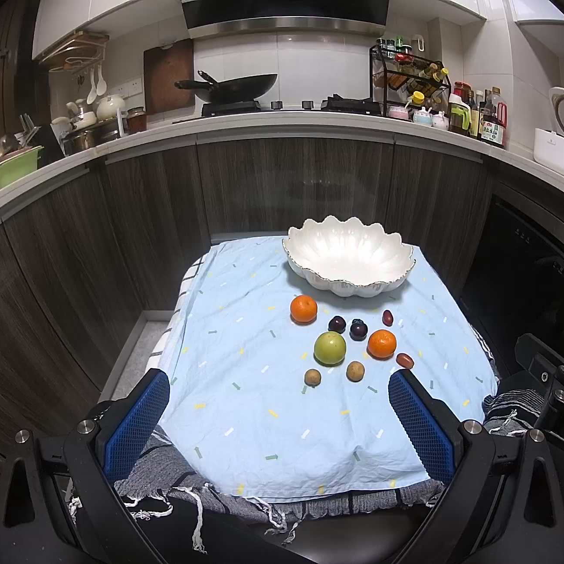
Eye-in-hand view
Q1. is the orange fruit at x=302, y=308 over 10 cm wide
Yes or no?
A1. No

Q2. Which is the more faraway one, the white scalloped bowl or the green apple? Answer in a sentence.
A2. It's the white scalloped bowl.

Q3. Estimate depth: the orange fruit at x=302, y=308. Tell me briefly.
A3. Approximately 44.2 cm.

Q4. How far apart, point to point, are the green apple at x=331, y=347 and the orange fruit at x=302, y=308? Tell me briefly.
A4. Somewhere around 9.8 cm.

